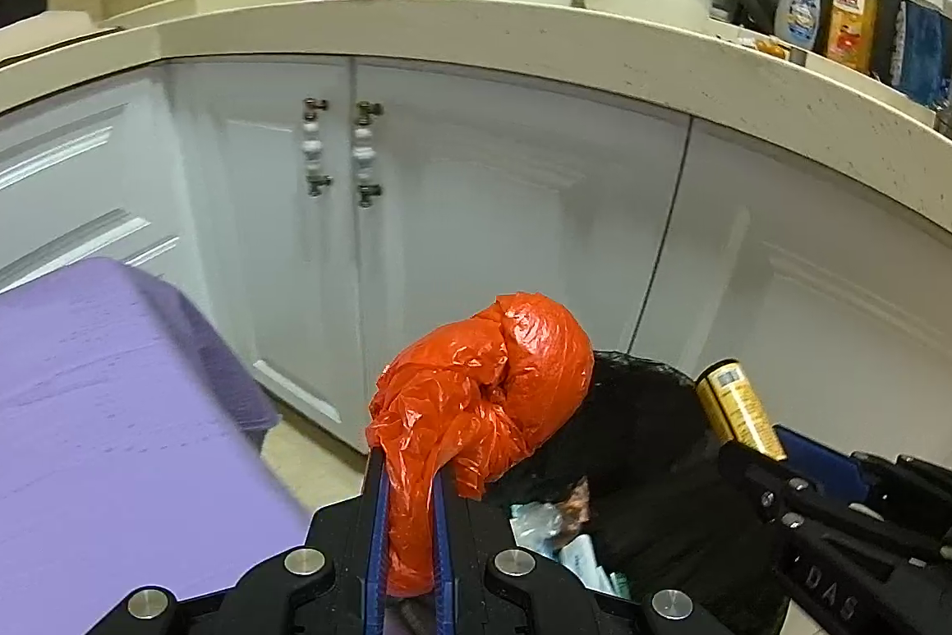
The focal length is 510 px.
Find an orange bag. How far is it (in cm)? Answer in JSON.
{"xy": [476, 393], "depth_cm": 12.9}
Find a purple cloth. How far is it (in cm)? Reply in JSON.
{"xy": [39, 460], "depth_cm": 19.3}
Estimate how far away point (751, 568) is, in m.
0.257
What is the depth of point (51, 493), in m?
0.180
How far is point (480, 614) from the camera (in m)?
0.070
